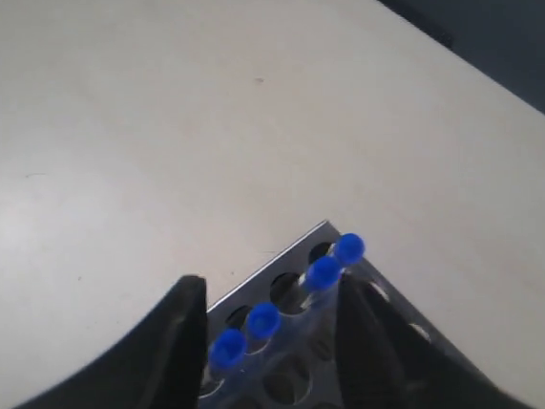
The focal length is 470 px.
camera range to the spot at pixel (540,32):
66.1 cm
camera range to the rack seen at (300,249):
22.9 cm
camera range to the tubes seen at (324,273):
19.4 cm
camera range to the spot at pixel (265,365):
20.3 cm
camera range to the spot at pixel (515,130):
41.8 cm
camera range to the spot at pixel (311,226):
34.6 cm
